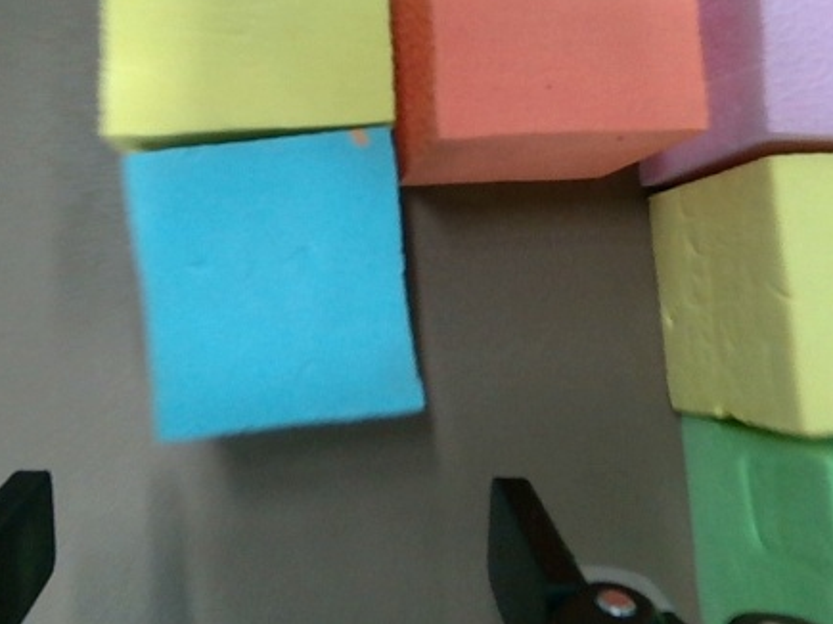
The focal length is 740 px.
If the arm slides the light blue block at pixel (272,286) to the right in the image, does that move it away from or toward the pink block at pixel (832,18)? toward
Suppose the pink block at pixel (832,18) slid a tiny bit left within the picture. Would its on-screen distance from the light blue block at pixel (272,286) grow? no
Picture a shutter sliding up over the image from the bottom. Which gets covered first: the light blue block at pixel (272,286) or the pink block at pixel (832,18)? the light blue block
